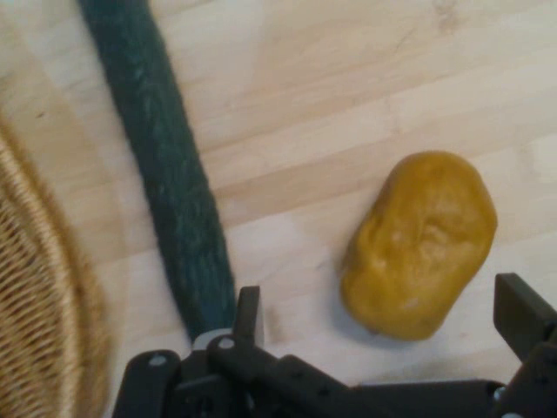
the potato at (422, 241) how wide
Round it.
0.06 m
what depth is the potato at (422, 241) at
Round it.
0.24 m
